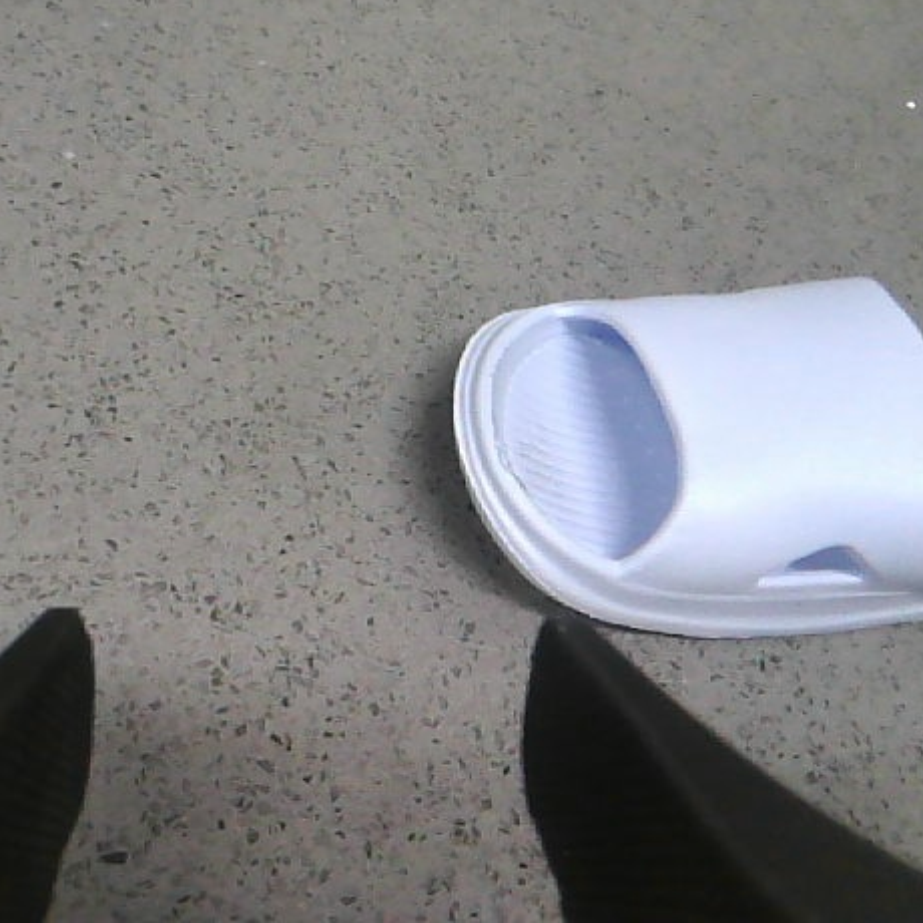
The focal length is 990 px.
Is the slipper at (739, 462) sitting left or right of the fingertips?
Right.

How far ahead along the tool axis is the slipper at (739, 462) from the TCP?
About 114 millimeters.

